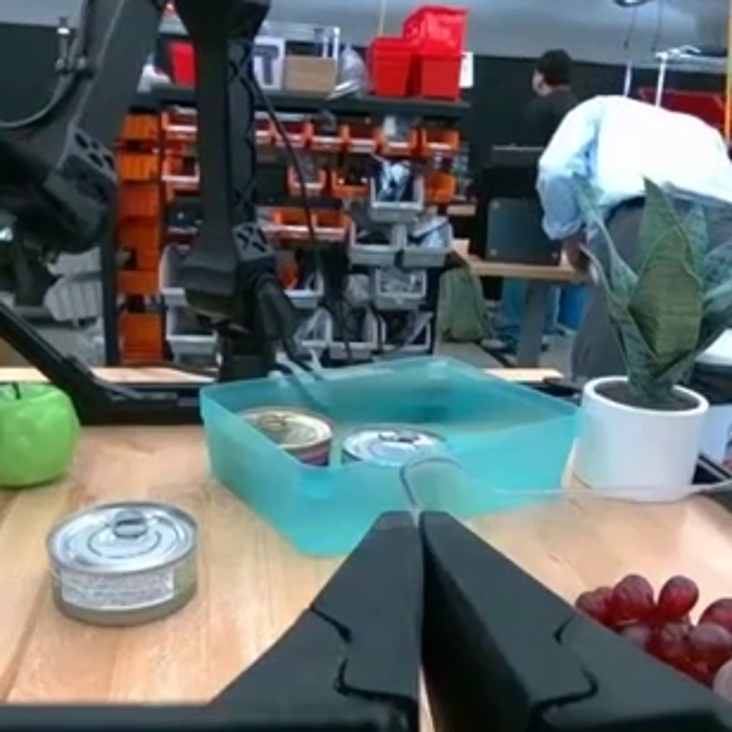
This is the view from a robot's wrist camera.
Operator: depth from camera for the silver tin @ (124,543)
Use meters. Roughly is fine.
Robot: 0.44 meters.
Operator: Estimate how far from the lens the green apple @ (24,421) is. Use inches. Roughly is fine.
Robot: 22 inches.
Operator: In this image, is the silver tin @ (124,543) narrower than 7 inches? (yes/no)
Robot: Yes.
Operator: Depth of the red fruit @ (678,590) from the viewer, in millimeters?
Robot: 369 millimeters.
